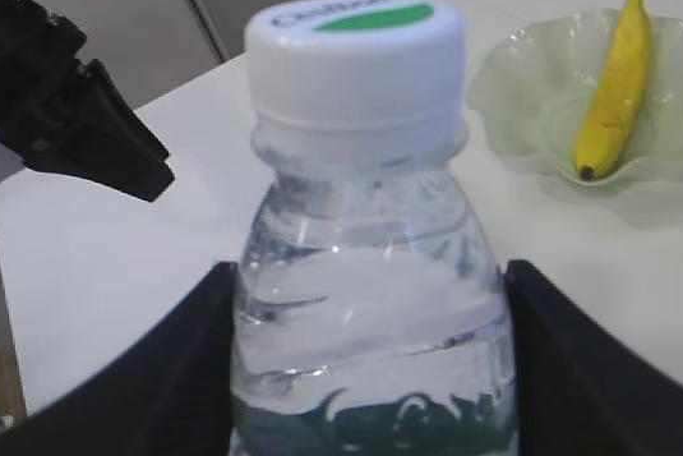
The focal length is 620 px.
[request] I need the width of the banana located at (612, 114).
[A] 2cm [B] 4cm
[reply] B
